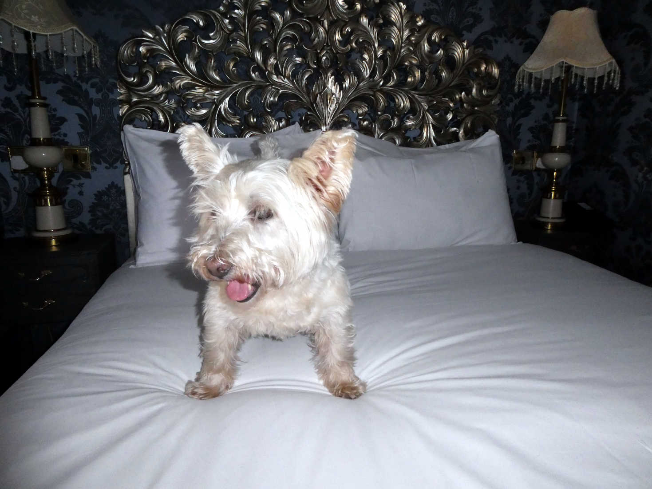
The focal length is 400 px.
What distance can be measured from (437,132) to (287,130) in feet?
3.81

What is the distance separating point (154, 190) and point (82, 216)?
3.58 feet

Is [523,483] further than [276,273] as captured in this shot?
No

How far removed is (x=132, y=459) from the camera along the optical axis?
0.80 metres

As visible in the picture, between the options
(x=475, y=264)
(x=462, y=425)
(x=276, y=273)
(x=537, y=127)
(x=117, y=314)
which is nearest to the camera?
(x=462, y=425)

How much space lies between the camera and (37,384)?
1.05m

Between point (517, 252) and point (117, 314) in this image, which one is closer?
point (117, 314)

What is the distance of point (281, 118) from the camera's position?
2.79 m

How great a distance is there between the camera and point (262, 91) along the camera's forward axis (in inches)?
105

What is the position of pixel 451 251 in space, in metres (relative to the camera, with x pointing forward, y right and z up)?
(2.19, 0.68, -0.04)

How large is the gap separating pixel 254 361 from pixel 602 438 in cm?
91

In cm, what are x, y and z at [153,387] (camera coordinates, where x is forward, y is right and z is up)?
(112, -47, -39)

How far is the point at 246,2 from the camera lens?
2.57m

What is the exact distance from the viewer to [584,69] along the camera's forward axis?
3.05 m

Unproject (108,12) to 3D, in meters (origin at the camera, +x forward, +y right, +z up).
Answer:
(2.58, -1.39, 1.48)

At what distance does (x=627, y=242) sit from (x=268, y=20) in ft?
10.1

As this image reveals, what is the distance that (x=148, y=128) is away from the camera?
262 cm

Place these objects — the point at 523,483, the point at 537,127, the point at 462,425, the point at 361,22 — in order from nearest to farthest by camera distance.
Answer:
the point at 523,483 → the point at 462,425 → the point at 361,22 → the point at 537,127

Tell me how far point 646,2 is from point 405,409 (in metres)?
3.39

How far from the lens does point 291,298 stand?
1.28 meters

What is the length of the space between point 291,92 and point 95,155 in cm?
139

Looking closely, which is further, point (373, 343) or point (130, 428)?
point (373, 343)

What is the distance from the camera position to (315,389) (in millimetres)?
1170
